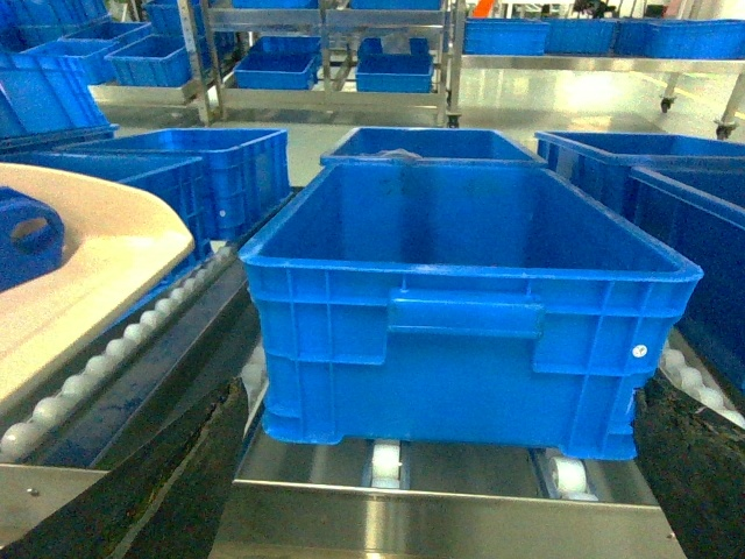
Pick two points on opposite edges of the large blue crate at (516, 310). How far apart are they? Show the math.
Physical size ≈ 29.9 cm
Endpoints: (251, 296), (678, 319)
Size in pixels = sqrt((678 - 251)^2 + (319 - 296)^2) = 428 px
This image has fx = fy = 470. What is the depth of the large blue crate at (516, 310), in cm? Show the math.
Distance = focal length * physical size / size in pixels = 470 * 29.9 / 428 = 32.8 cm
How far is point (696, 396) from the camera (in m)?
0.486
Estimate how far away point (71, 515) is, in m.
0.066
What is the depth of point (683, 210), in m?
0.585
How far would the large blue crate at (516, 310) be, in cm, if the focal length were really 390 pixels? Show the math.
Distance = focal length * physical size / size in pixels = 390 * 29.9 / 428 = 27.2 cm
